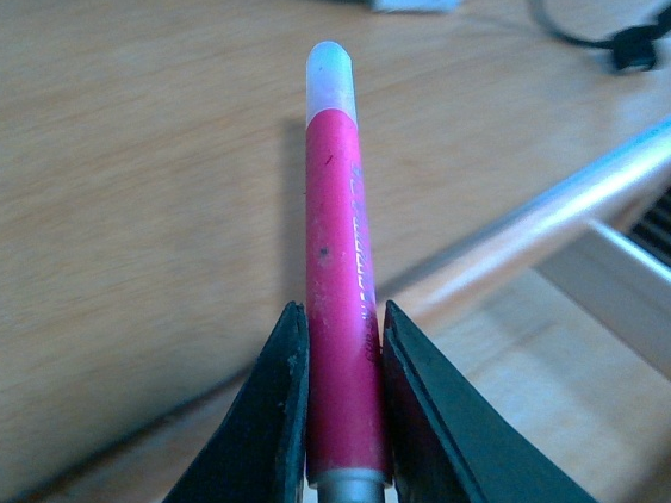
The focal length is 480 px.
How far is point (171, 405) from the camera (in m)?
0.119
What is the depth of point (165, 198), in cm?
16.5
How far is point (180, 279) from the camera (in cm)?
14.3
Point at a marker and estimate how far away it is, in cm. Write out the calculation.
Position in the image: (335, 271)
Edge pixels: (306, 277), (373, 275)
Size in pixels = √((373 - 306)² + (277 - 275)²) = 67 px
Real size ≈ 1.5 cm
Distance = focal length × real size / size in pixels = 480 × 1.5 / 67 = 10.7 cm
